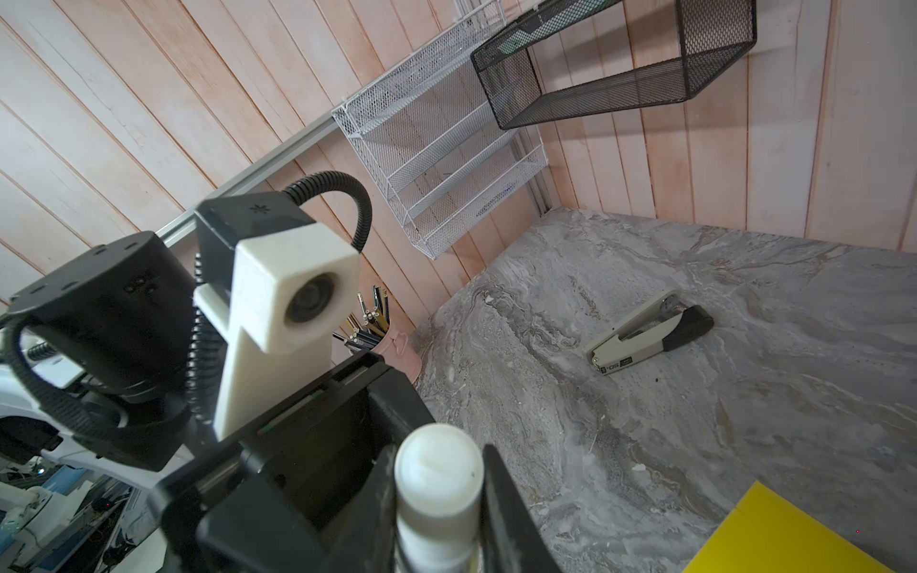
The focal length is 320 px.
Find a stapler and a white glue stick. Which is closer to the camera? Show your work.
Stapler: at (664, 325), depth ≈ 41.0 cm
White glue stick: at (437, 460), depth ≈ 7.8 cm
Depths: 7.8 < 41.0
Answer: white glue stick
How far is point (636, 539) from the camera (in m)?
0.301
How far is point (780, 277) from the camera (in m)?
0.406
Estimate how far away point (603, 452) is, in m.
0.367
